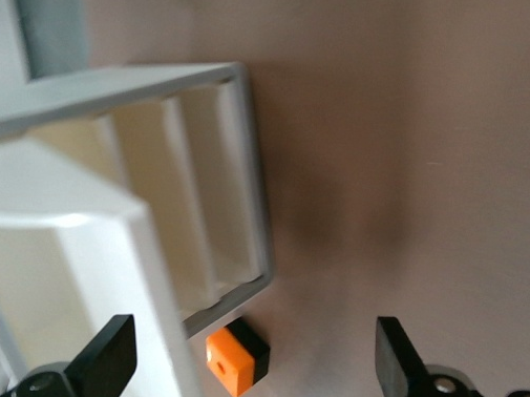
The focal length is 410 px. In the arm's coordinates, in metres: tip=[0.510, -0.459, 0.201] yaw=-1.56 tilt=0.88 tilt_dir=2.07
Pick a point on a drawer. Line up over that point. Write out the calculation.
Drawer: pixel (99, 213)
Where the gripper would land: (476, 181)
Offset right in the picture ≈ -0.126 m
Offset up in the picture ≈ 0.011 m, after correcting for the viewing angle (in raw pixels, the point is below the landing spot)
Picture right, in the arm's axes = (cos(yaw), sin(yaw)) = (cos(-1.56), sin(-1.56)) = (0.011, -1.000)
Picture up, in the arm's axes = (-sin(yaw), cos(yaw)) = (1.000, 0.011)
Move = offset right × picture right + offset up × picture up = -0.126 × (0.011, -1.000) + 0.011 × (1.000, 0.011) = (0.010, 0.126) m
Target = tip + move = (0.510, -0.459) + (0.010, 0.126) = (0.520, -0.333) m
Distance to move = √(0.010² + 0.126²) = 0.126 m
Lined up before the move (within 0.02 m)? 0.126 ≥ 0.02, so no
